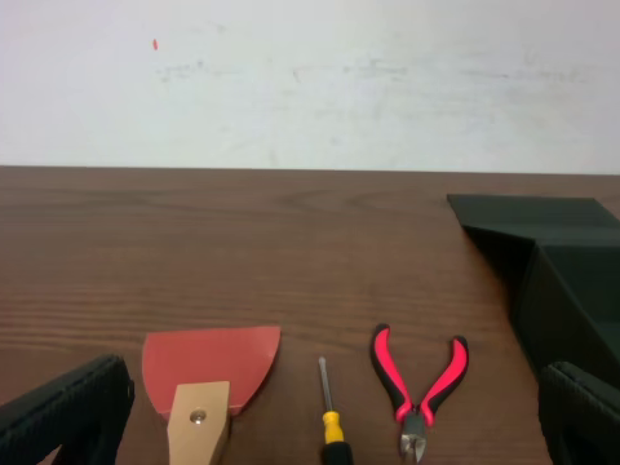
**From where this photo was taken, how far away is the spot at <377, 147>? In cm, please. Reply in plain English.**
The z-distance from the camera to the spot at <377, 147> is 64.3 cm.

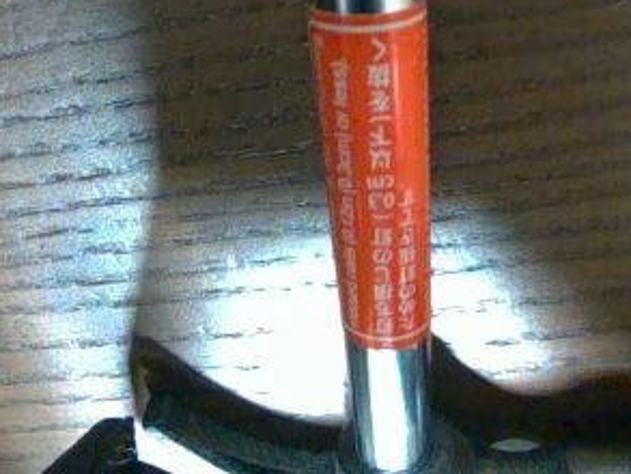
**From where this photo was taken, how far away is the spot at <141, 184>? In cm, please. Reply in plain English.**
The z-distance from the camera to the spot at <141, 184> is 8.5 cm.

